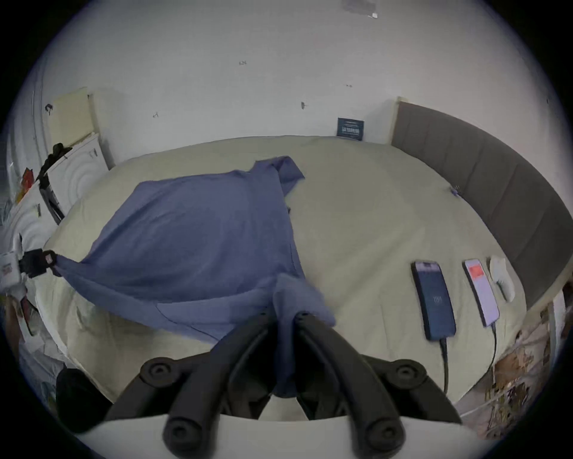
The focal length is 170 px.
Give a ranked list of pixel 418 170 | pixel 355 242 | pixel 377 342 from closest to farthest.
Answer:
pixel 377 342 < pixel 355 242 < pixel 418 170

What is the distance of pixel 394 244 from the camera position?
0.287m

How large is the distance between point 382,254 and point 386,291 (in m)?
0.071

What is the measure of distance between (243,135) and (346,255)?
970 millimetres

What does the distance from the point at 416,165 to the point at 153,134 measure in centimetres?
156.2

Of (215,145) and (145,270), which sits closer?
(145,270)

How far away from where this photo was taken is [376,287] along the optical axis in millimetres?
231

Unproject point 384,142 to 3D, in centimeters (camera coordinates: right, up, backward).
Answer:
(67.3, 60.2, -93.7)

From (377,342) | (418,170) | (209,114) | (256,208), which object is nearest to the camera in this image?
(377,342)

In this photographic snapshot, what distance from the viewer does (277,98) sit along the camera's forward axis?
0.781m

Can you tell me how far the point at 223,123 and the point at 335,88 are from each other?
2.300 feet

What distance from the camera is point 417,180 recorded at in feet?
1.508

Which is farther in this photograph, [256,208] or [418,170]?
[418,170]

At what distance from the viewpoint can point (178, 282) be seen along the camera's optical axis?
20.0 centimetres

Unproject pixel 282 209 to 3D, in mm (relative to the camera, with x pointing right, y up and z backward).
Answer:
(-8, 39, -327)

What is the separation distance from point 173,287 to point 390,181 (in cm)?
59.6

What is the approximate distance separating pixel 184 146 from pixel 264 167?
88.7 cm

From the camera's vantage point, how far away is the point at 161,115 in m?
0.745

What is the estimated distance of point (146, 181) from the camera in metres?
0.475

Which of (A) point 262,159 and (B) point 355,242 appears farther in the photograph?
(A) point 262,159

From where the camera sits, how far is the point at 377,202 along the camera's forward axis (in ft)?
1.235

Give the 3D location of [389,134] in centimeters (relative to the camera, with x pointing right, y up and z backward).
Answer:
(68.2, 63.1, -87.5)

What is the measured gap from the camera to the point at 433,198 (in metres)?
0.385
